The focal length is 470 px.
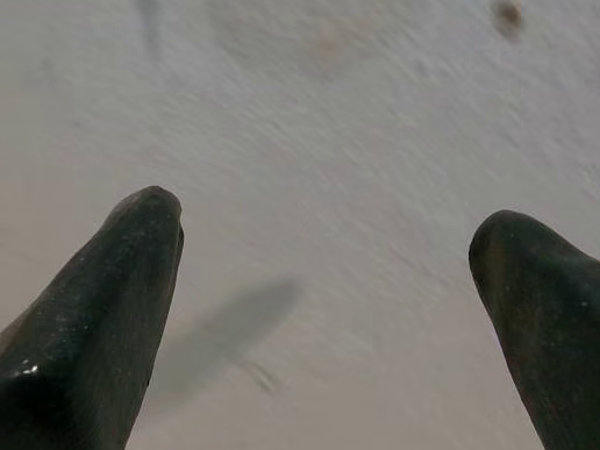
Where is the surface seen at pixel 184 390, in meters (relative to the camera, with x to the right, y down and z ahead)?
(-0.066, 0.094, 0.275)

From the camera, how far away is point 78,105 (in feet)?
0.771

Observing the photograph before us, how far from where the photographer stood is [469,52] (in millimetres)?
130

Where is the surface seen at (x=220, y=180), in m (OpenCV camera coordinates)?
(-0.033, -0.019, 0.200)

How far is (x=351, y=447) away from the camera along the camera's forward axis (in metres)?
0.214

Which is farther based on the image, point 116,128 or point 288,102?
point 116,128

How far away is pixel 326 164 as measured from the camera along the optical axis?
0.553ft

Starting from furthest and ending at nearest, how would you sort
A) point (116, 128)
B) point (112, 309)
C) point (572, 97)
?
point (116, 128)
point (572, 97)
point (112, 309)

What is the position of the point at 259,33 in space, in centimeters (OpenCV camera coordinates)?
(-1.4, -6.7, 16.4)

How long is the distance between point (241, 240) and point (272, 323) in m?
0.041

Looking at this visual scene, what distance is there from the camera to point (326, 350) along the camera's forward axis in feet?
0.662

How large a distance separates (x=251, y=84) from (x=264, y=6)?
0.027 meters

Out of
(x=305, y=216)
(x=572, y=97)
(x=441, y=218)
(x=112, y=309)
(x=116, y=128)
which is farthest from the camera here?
(x=116, y=128)

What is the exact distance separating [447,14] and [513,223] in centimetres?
7.0

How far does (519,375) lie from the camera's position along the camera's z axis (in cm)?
8.5

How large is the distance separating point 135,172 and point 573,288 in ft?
0.661

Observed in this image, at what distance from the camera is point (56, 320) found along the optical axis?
0.062 m

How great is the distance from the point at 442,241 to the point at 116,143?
160mm

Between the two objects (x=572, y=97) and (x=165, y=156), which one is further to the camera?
(x=165, y=156)

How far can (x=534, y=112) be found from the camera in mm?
127

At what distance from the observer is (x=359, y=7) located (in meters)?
0.142

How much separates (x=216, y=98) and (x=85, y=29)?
0.264ft

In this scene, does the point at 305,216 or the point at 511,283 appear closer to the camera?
the point at 511,283
